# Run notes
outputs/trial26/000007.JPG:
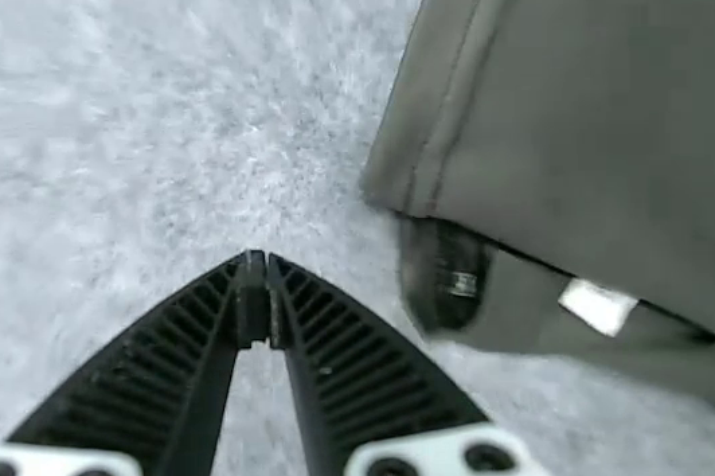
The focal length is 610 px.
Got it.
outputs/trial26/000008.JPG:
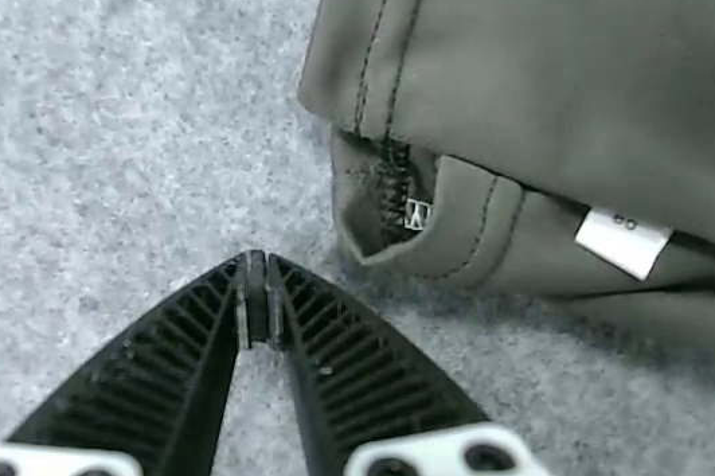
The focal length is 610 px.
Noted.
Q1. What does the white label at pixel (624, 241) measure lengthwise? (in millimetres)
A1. 15

